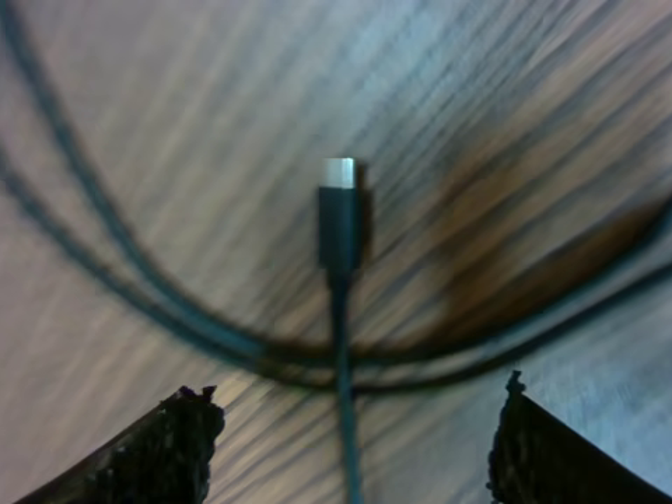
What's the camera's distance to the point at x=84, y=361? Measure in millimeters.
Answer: about 156 millimeters
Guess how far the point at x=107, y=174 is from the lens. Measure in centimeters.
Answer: about 13.6 centimeters
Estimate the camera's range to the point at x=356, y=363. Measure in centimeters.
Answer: about 13.2 centimeters
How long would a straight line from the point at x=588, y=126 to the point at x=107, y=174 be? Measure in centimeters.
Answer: about 13.0 centimeters
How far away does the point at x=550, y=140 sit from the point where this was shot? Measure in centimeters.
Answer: about 10.6 centimeters
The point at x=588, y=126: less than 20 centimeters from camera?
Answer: yes
